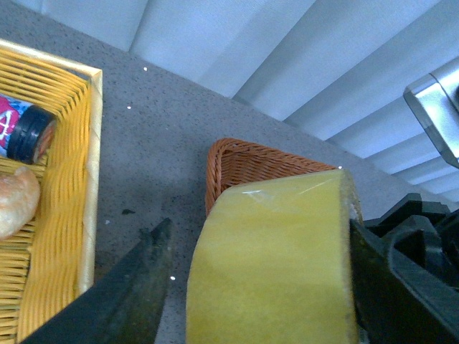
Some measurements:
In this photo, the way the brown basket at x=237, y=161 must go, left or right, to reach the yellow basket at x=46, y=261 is left.
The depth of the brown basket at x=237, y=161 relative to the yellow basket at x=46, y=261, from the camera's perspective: farther.
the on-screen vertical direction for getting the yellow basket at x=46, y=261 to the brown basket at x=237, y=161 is up
